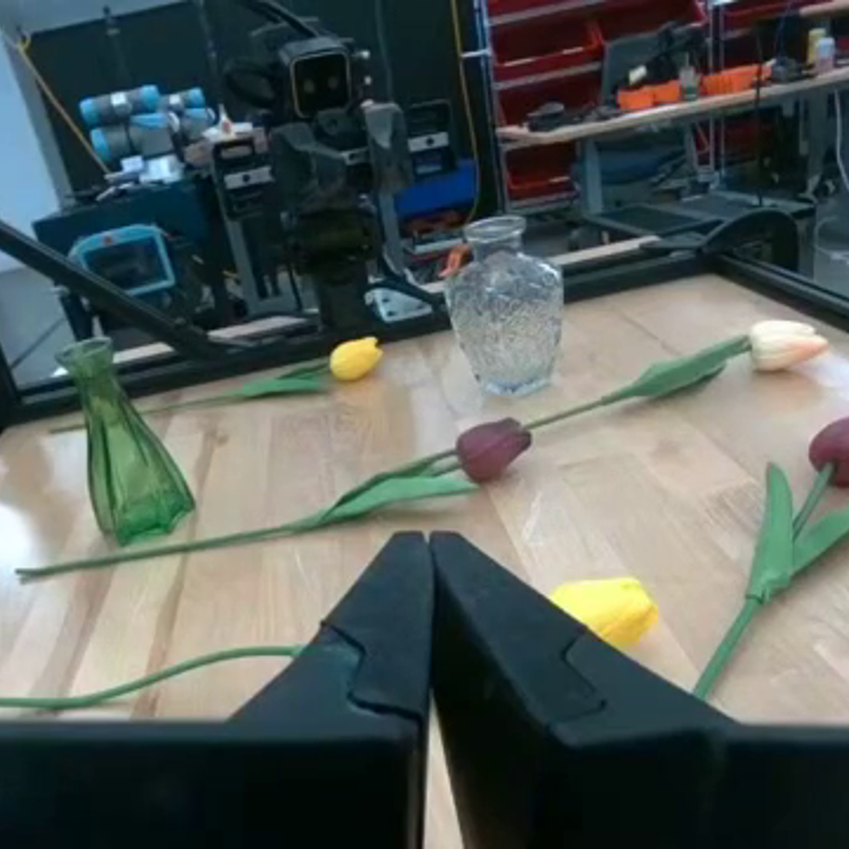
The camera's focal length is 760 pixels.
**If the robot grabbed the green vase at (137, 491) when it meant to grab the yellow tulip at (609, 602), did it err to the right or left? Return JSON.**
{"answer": "left"}

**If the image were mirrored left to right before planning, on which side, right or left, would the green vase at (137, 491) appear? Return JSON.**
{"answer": "right"}

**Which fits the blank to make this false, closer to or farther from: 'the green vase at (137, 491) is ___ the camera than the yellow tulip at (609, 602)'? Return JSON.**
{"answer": "closer to"}

